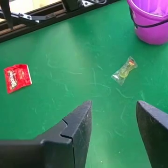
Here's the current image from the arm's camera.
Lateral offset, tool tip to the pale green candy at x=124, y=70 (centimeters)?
Right by 4.5 centimeters.

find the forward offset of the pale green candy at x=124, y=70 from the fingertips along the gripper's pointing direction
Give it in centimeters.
About 29.9 centimeters.

